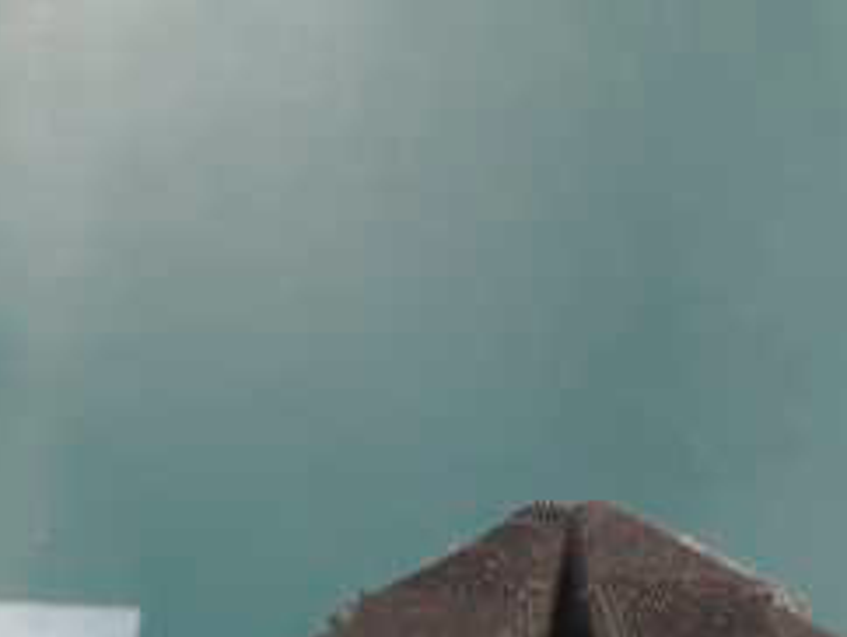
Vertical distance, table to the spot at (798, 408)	0.000 meters
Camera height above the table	0.260 meters
